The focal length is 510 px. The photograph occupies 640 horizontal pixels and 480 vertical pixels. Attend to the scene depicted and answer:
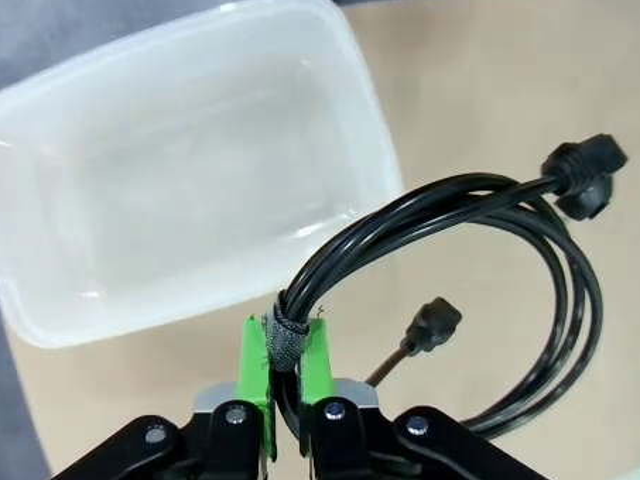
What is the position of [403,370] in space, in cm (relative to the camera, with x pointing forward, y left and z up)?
(50.1, -8.5, -13.1)

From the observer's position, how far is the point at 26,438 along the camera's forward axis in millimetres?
1351

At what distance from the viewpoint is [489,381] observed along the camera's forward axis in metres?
0.51

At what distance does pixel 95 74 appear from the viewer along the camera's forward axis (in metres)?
0.37

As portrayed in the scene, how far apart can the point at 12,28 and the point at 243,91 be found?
4.265 feet

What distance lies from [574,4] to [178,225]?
1.609 ft

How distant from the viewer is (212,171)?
0.47 meters

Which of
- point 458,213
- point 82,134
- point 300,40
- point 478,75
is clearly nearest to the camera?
point 458,213

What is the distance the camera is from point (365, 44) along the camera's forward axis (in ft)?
1.56

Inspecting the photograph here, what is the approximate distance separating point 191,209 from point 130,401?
0.21m

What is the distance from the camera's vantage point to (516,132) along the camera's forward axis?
1.614 feet

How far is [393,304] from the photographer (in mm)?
495

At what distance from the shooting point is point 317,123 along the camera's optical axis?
467 mm

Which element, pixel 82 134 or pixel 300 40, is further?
pixel 82 134

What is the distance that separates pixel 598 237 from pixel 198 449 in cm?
52.6

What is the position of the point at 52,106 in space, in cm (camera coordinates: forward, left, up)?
(38.4, 22.6, 11.3)

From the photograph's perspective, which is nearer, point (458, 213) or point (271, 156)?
point (458, 213)

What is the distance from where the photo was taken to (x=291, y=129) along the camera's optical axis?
1.538 feet

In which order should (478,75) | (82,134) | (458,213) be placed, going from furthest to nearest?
(478,75) > (82,134) > (458,213)

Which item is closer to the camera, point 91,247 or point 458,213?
point 458,213

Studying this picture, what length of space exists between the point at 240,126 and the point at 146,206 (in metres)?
0.12

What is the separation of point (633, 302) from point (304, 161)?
1.343 feet

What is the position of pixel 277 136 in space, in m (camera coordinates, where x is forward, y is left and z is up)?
(0.469, 0.039, 0.096)
